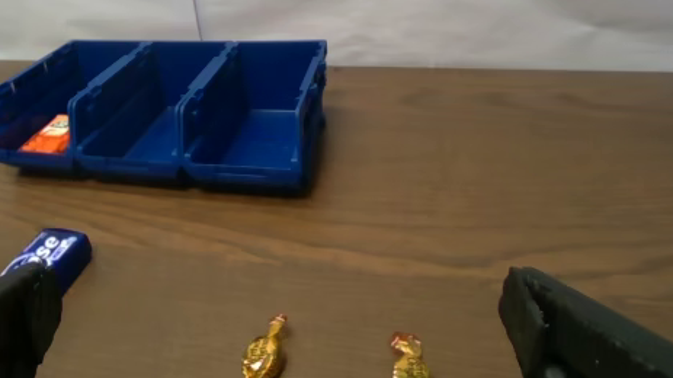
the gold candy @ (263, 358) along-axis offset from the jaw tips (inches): 3.6
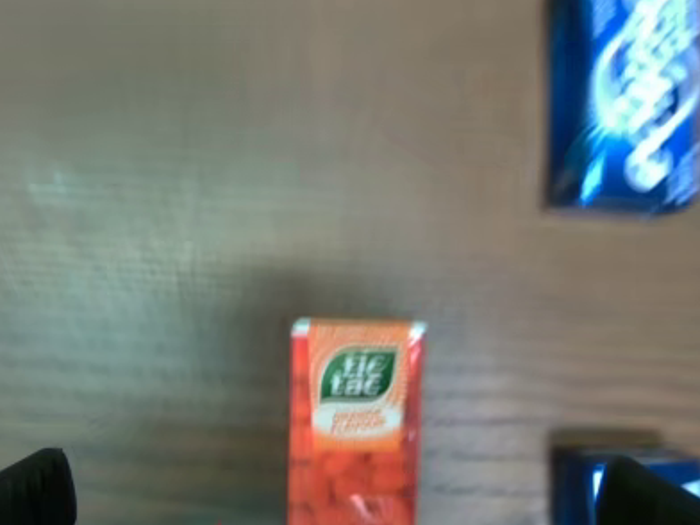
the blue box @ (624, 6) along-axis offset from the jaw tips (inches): 5.2
